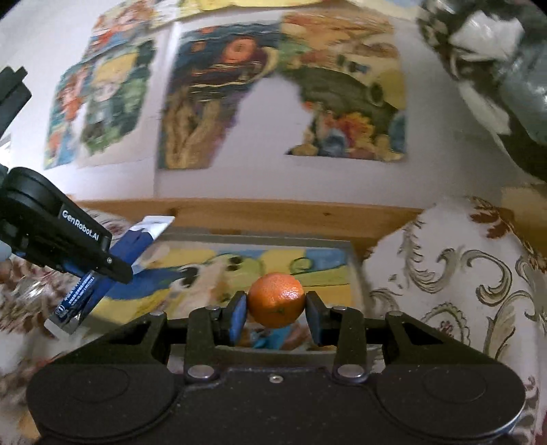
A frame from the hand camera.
Please report the distance between the lens and the tray at column 352, row 270.
Approximately 345 mm.
How far into the scene is the small orange tangerine at column 276, row 300, counting from the camera?
Approximately 129 mm.
In this image, which is closer: the point at column 201, row 302 or the point at column 161, row 246?
The point at column 201, row 302.
please estimate depth for the blue packets at column 136, row 239
Approximately 219 mm.
